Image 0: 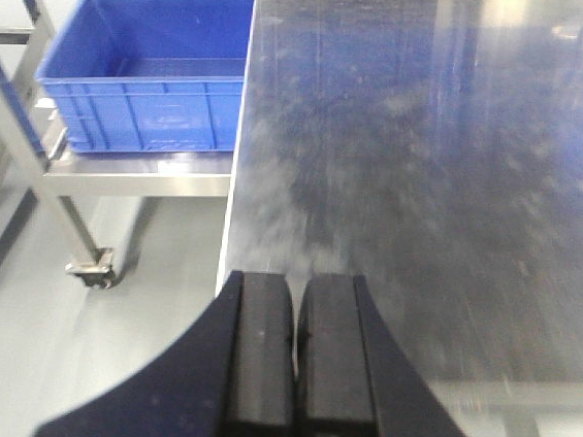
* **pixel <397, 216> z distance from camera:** 31.9 cm
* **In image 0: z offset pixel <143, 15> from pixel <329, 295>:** 101.7 cm
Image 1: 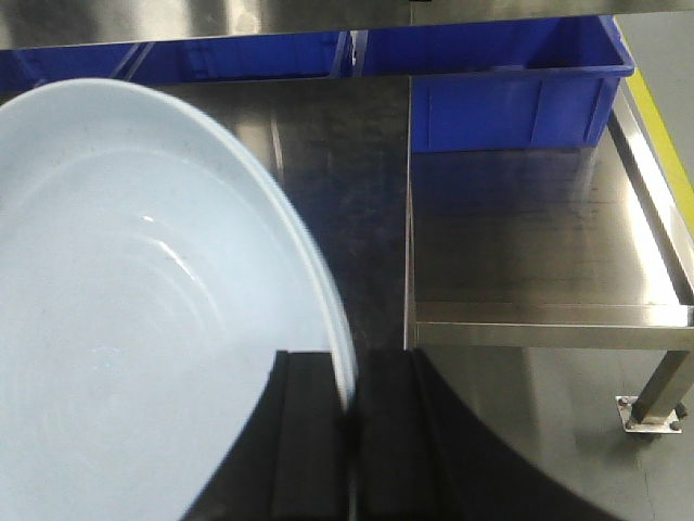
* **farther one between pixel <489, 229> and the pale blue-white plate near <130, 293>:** pixel <489, 229>
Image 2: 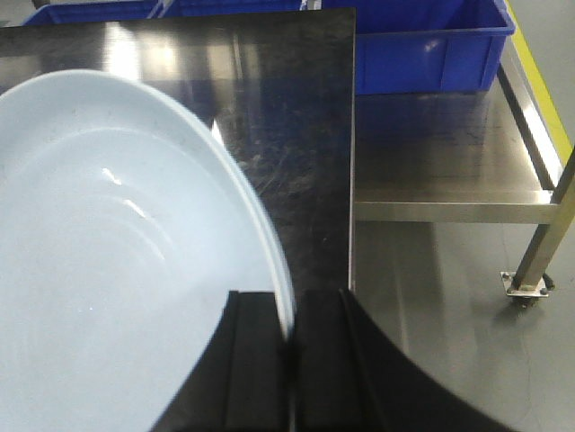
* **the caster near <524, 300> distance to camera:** 103.4 cm
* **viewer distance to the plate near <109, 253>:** 17.7 cm
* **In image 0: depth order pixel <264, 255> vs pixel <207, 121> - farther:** pixel <207, 121>
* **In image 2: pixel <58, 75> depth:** 15.6 cm
